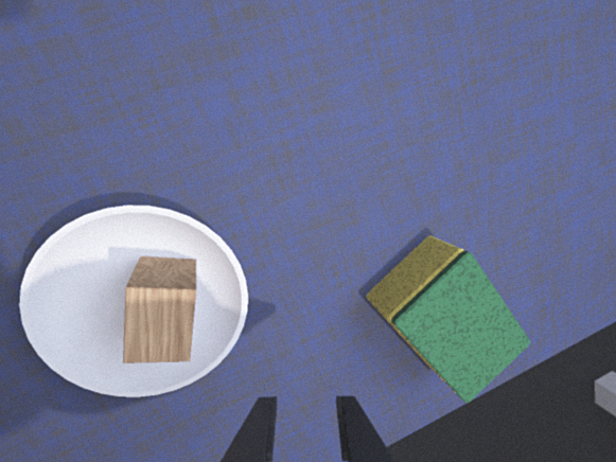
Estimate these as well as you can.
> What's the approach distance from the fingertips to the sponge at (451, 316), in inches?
2.4in
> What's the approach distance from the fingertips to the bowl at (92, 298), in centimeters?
4.6cm
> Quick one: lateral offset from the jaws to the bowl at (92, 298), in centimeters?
11.1cm left
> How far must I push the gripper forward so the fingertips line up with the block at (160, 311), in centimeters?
1.4cm
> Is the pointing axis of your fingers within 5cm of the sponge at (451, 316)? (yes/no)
no
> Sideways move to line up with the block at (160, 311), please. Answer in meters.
0.062m left
